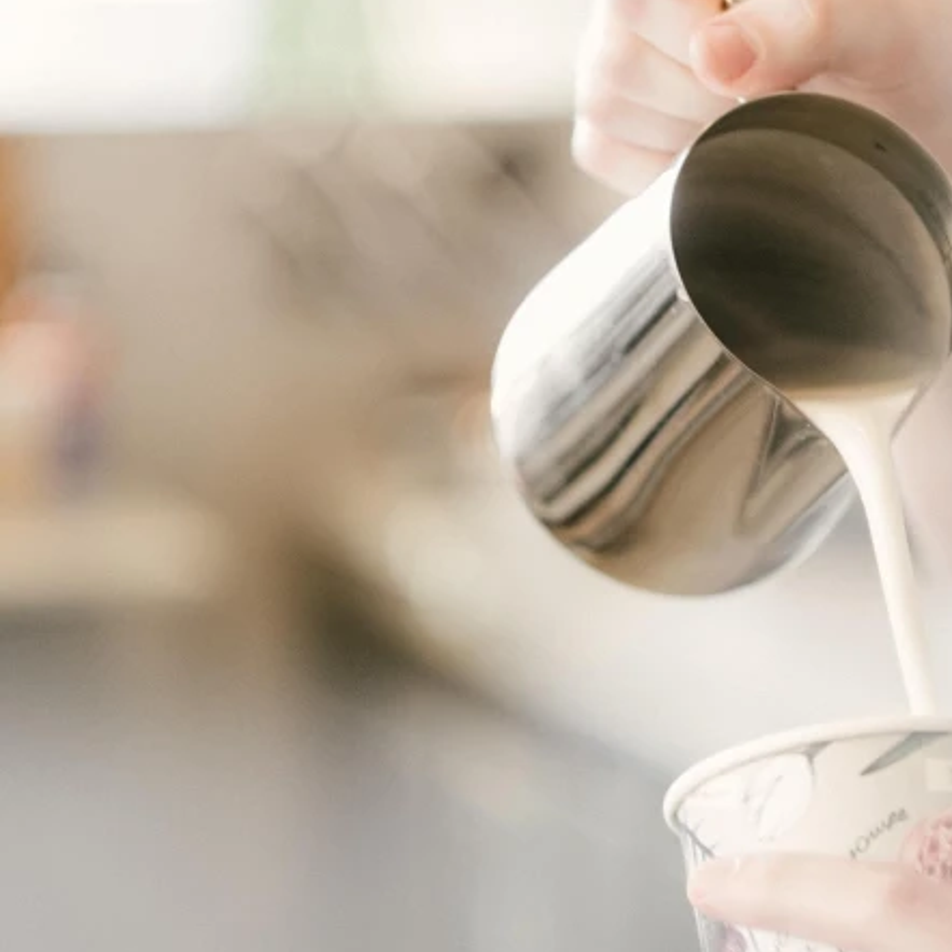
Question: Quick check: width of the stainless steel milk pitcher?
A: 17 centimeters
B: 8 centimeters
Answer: B: 8 centimeters

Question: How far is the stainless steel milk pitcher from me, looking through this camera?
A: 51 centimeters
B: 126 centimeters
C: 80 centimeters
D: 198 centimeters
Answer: C: 80 centimeters

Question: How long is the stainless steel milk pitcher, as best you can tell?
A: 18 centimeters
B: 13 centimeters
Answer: B: 13 centimeters

